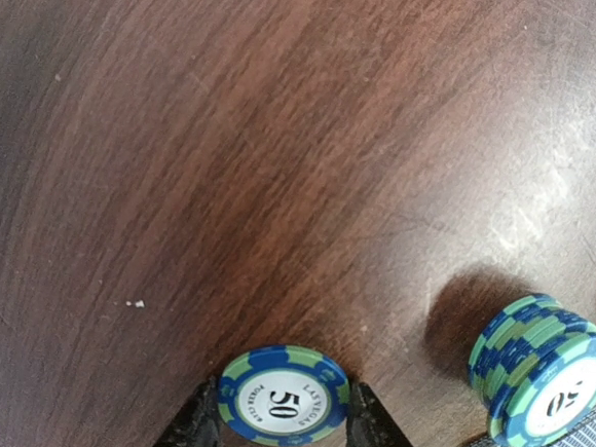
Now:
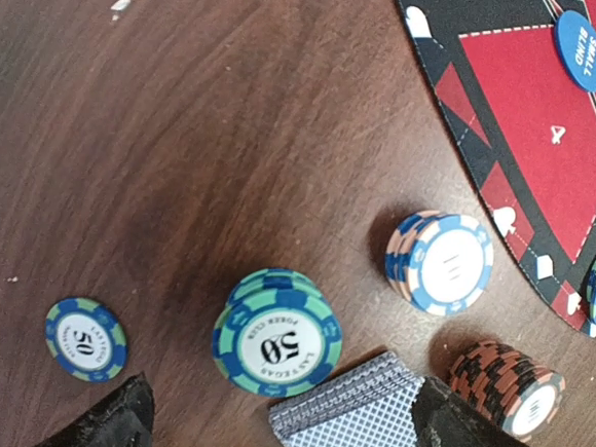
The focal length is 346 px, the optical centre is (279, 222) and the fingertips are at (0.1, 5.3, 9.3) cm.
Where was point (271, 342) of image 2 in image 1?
[561, 395]
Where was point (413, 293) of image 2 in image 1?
out of view
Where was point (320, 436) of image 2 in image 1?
out of view
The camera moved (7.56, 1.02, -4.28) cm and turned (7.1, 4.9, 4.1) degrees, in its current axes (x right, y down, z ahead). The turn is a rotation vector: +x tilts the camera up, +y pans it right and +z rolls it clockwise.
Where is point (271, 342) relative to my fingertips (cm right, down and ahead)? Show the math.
Match in image 1: (561, 395)
Lens distortion: too large to triangulate
Depth ≈ 10.6 cm
Right of the camera = (x − centre x) × depth / focal length = (271 − 279) × 10.6 / 346 = -0.2 cm
Down from the camera = (y − centre y) × depth / focal length = (342 − 222) × 10.6 / 346 = 3.7 cm
From the fingertips = (right, down, depth) − fingertips = (-0.2, 3.7, 10.6) − (0.1, 5.3, 9.3) = (-0.3, -1.6, 1.3) cm
If I closed now, would that point be between the fingertips? no
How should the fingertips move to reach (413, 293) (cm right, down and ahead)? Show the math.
Match in image 1: out of view, so can't triangulate
Depth ≈ 12.0 cm
Right of the camera ≈ 5.0 cm
Down from the camera ≈ 2.6 cm
From the fingertips = (right, down, depth) − fingertips = (5.0, 2.6, 12.0) − (0.1, 5.3, 9.3) = (4.9, -2.7, 2.7) cm
If I closed now, would that point be between the fingertips? no
